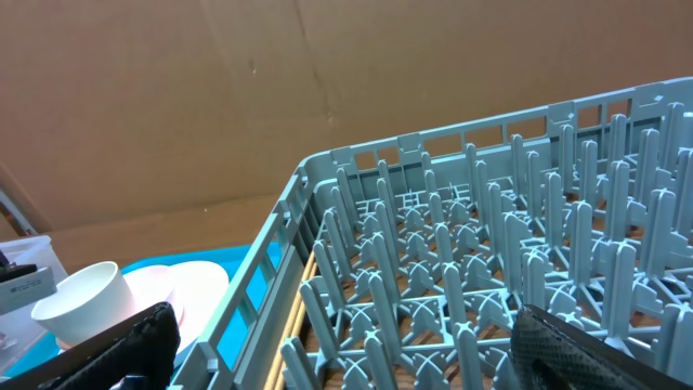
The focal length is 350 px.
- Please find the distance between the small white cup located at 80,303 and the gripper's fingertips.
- 326 millimetres
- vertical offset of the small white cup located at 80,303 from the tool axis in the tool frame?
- 148 millimetres down
